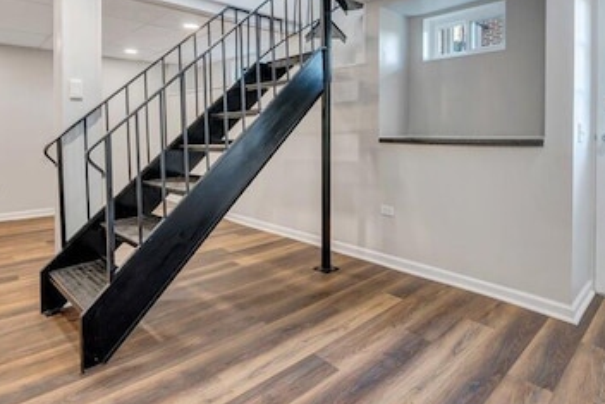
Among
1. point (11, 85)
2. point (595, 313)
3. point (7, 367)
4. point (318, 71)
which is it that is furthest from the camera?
point (11, 85)

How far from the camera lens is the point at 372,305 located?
2844 mm

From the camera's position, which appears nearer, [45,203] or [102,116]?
[102,116]

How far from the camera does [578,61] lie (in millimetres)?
2333

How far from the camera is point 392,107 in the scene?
353 cm

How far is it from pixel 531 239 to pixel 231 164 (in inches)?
80.8

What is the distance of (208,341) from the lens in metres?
2.43

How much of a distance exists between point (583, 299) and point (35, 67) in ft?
22.4

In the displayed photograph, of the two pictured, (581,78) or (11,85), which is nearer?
(581,78)

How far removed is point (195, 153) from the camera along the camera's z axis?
11.2ft

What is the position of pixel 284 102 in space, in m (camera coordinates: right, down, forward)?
(-0.13, -0.77, 2.88)

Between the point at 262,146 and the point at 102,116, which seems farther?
the point at 102,116

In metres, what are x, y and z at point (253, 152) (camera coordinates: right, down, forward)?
(-0.33, -0.36, 2.66)

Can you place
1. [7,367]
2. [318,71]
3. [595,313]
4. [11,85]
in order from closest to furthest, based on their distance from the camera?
1. [7,367]
2. [595,313]
3. [318,71]
4. [11,85]

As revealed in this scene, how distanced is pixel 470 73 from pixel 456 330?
2.09m

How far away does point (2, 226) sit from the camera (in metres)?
5.28

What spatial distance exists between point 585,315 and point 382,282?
1327mm

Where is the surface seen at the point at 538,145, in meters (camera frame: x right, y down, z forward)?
(1.56, -0.39, 2.50)

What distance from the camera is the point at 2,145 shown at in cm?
545

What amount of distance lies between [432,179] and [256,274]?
1.65 meters

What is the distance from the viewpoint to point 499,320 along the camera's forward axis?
8.49ft

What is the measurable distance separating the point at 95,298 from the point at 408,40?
10.6 feet

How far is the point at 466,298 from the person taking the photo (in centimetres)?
291
